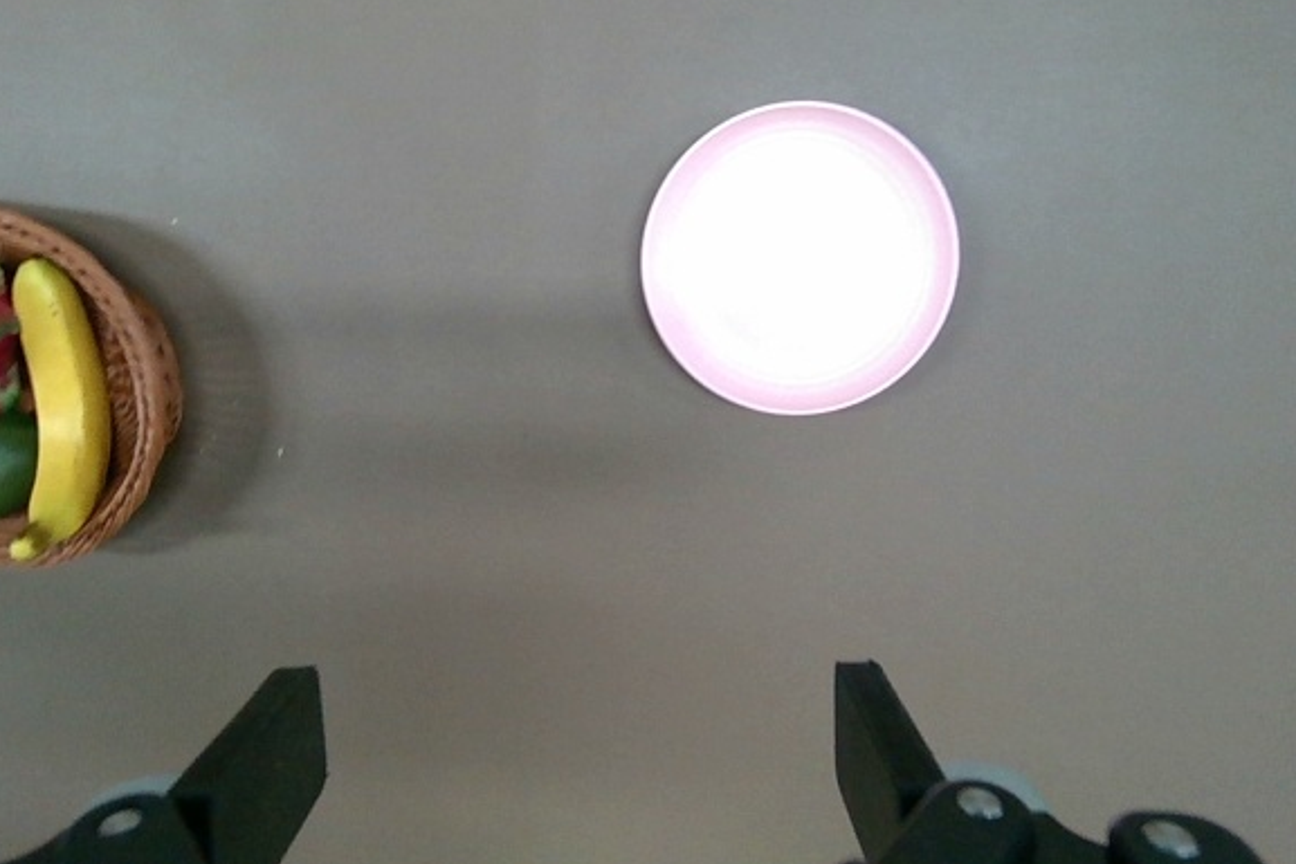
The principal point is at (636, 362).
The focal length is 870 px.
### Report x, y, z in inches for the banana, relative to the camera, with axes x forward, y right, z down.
[22.4, -15.0, -0.4]

